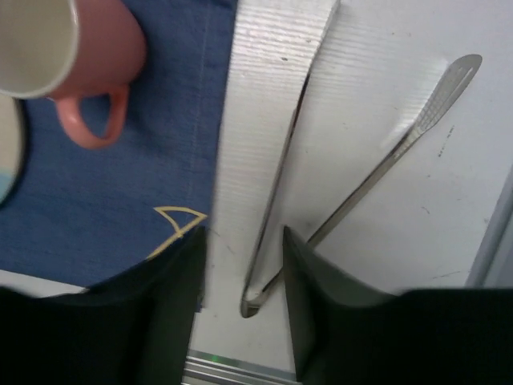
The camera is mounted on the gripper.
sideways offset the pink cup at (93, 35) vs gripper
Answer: 8.6 cm to the left
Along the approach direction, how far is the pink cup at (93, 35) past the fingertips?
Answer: around 9.9 cm
